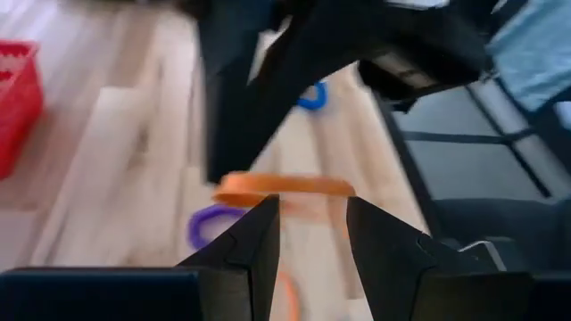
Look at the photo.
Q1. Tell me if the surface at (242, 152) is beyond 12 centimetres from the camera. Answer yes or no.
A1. no

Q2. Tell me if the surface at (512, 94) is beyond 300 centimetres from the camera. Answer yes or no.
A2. no

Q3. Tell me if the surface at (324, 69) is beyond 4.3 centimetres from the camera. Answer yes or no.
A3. yes

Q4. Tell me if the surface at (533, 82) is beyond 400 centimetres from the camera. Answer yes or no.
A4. no

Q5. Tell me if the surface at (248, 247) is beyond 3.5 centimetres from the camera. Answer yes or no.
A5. yes

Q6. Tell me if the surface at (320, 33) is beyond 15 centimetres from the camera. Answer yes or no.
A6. no

